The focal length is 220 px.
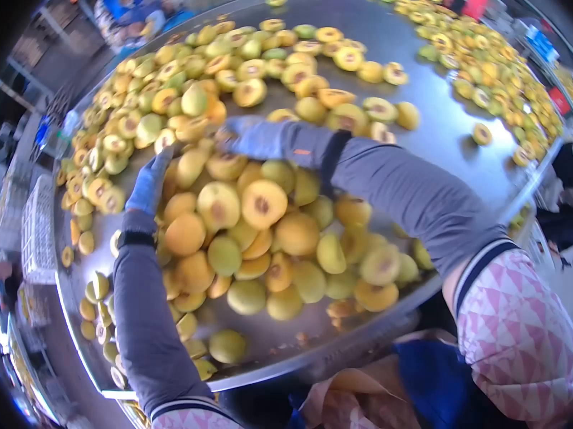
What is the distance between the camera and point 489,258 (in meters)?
0.124

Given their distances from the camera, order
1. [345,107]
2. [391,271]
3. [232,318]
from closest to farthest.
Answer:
[391,271]
[345,107]
[232,318]

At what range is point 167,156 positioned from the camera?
31.6 cm

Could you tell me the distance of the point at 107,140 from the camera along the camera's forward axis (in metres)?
0.395

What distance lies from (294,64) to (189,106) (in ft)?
0.799

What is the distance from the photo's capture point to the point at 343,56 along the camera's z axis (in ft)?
1.390

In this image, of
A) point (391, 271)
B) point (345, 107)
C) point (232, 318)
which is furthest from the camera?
point (232, 318)

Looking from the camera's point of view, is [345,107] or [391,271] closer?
[391,271]

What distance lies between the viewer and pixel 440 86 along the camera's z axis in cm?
42.9

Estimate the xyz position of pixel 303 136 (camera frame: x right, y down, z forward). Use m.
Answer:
(0.022, -0.104, 0.279)

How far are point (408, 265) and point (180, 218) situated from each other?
0.358m

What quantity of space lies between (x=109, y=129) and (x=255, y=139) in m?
0.427

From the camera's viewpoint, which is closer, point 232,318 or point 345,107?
point 345,107

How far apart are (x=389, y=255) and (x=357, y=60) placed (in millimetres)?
461

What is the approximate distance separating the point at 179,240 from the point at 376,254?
0.948 ft

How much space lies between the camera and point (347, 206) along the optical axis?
0.355 m

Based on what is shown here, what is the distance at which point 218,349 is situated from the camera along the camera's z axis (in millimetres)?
322

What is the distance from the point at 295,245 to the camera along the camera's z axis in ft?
1.061

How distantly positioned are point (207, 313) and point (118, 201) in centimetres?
35.0

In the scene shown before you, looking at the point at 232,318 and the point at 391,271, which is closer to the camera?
the point at 391,271

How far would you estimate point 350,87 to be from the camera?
468 millimetres

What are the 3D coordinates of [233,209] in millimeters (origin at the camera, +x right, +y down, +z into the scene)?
(-76, -7, 306)

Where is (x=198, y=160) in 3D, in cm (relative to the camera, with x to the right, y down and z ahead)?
(-14.2, -8.7, 32.9)
